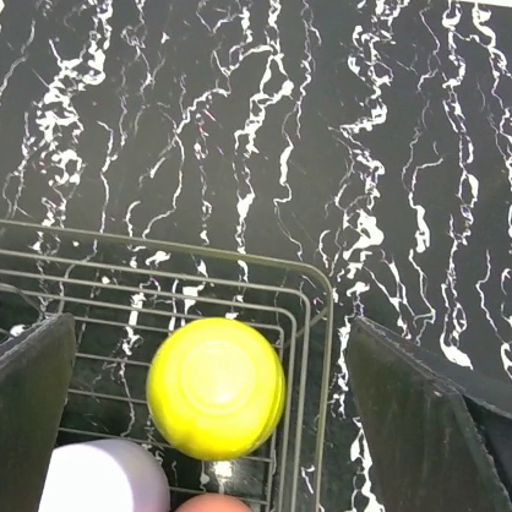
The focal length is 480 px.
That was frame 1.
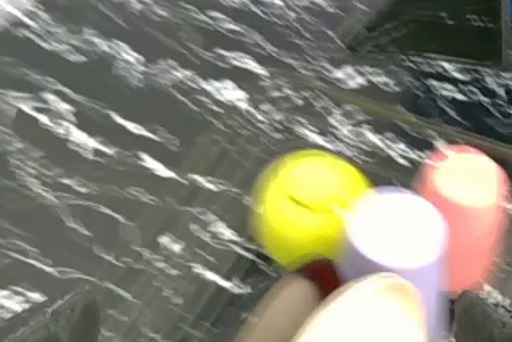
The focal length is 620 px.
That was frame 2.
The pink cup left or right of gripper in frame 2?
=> Right.
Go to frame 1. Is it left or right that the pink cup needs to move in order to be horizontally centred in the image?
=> Right.
